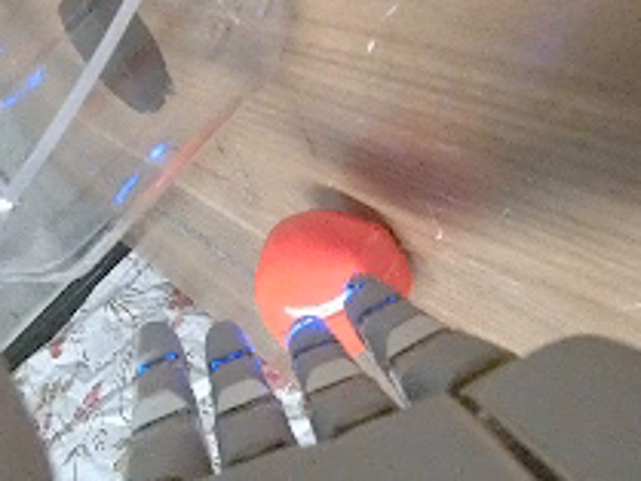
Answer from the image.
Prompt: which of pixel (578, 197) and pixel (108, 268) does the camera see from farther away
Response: Pixel (108, 268)

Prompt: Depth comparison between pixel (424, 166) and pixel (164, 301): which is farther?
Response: Pixel (164, 301)

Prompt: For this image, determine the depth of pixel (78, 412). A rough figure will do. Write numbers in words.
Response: Eighty-five centimetres

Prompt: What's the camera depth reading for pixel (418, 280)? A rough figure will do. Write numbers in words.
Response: Twenty-nine centimetres

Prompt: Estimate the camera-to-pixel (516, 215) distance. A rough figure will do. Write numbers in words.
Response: Twenty centimetres

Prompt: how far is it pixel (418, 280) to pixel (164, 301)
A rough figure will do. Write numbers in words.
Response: Sixty-seven centimetres

